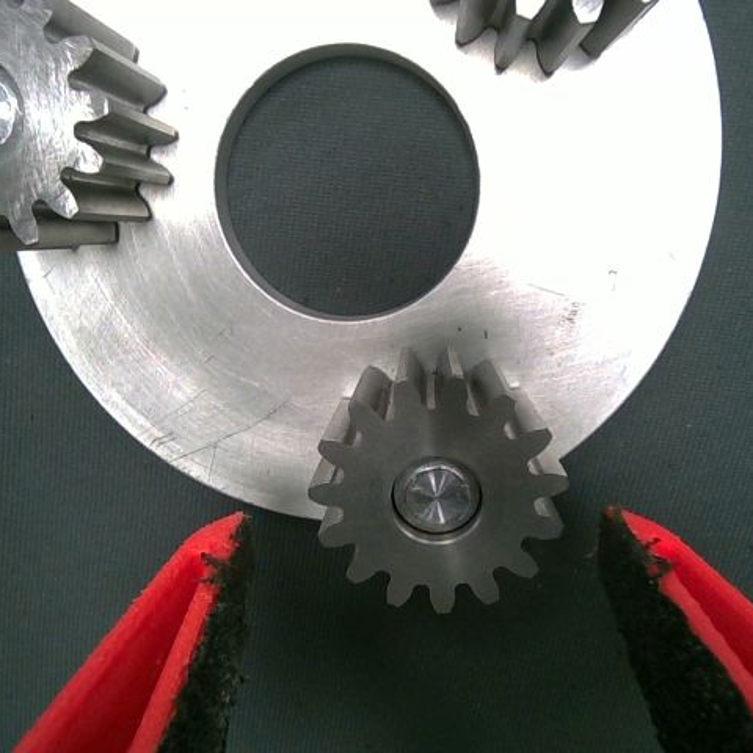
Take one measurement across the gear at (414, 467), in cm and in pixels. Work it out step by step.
True size ≈ 4.0 cm
Endpoints: (333, 420), (538, 539)
Apparent size = √((538 - 333)² + (539 - 420)²) = 237 px
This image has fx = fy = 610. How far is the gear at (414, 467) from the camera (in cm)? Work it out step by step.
Distance from the camera = focal length × true size / apparent size = 610 × 4.0 / 237 = 10.3 cm
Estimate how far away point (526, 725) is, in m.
0.148
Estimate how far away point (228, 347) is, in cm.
12.8
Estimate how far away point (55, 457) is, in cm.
14.1
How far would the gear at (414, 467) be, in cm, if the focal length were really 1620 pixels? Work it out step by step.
Distance from the camera = focal length × true size / apparent size = 1620 × 4.0 / 237 = 27.3 cm
